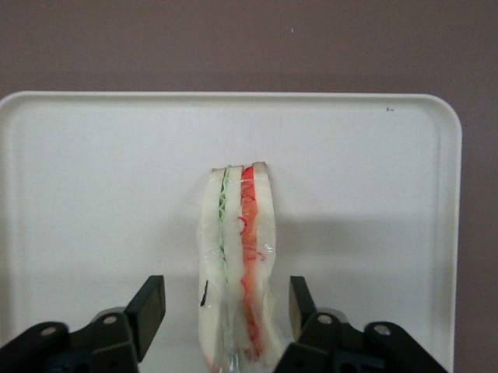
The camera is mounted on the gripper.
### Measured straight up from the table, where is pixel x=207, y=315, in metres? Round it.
approx. 0.07 m

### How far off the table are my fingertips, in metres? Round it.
approx. 0.09 m

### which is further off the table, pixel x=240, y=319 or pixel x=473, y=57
pixel x=240, y=319

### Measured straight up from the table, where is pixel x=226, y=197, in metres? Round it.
approx. 0.04 m

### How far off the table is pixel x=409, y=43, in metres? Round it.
approx. 0.00 m

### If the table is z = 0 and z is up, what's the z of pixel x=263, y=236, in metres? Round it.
approx. 0.06 m

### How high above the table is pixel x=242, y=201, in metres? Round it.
approx. 0.04 m

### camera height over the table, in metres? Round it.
approx. 0.25 m

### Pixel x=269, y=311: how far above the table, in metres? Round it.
approx. 0.07 m

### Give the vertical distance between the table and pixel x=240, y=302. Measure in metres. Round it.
approx. 0.07 m

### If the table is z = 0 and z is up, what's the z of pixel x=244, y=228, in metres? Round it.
approx. 0.05 m

